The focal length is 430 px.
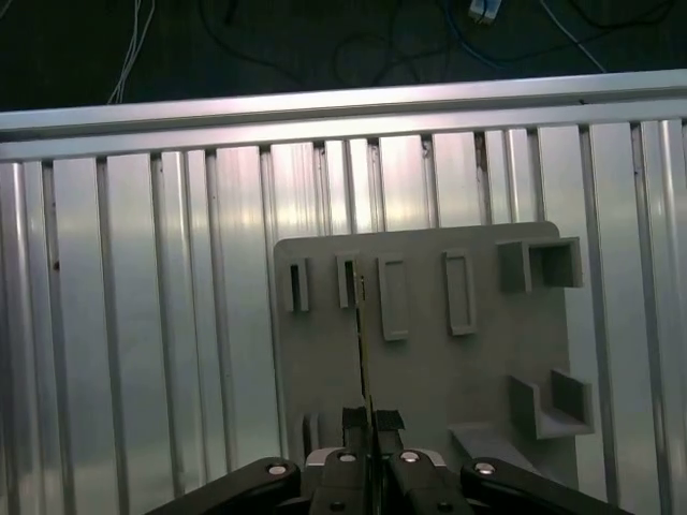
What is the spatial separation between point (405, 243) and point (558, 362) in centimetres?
13.9

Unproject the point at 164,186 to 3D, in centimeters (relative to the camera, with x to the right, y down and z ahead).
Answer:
(-12.9, -5.7, 30.9)

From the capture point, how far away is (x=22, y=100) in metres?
1.119

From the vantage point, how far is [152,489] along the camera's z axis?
303mm

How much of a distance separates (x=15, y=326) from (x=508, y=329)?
13.97 inches

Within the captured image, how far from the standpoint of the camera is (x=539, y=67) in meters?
1.151

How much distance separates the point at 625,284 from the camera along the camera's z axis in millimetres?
312

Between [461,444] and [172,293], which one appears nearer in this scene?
[461,444]

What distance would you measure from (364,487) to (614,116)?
337 mm

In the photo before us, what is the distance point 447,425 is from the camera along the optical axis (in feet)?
0.987

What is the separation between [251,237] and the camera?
1.013ft

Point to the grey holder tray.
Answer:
(429, 387)

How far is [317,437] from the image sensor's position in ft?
0.922

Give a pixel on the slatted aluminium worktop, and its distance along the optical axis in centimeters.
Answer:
(162, 323), 30.6 centimeters

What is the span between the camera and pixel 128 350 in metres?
0.305

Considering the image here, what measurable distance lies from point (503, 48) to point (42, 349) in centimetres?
125.0

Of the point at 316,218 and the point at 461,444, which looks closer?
the point at 461,444

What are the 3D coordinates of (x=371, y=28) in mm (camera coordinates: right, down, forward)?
(81, -632, 1133)
